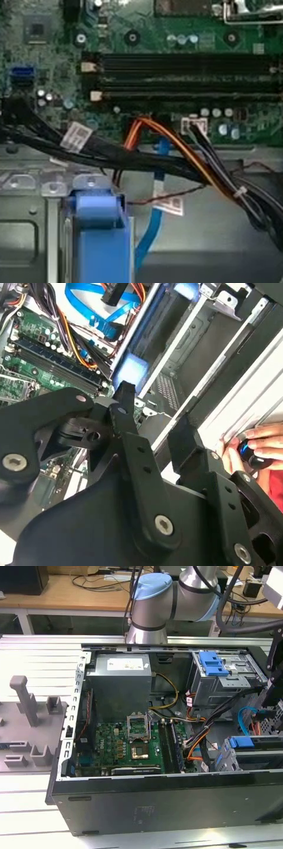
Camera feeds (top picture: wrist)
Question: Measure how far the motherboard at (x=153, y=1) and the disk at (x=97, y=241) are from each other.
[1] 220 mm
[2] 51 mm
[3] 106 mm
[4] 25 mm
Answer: 1

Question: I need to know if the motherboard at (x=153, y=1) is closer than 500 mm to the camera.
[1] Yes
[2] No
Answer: 1

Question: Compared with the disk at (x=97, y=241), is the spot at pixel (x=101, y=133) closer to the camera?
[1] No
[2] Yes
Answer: 1

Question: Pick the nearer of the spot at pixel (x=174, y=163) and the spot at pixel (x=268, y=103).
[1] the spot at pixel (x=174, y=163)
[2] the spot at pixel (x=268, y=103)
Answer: 1

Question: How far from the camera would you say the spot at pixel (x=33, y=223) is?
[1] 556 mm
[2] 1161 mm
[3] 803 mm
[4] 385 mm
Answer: 4

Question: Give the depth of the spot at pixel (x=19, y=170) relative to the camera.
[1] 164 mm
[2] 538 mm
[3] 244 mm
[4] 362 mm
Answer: 4

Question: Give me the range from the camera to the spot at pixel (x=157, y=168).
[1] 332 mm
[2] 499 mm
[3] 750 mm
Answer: 1

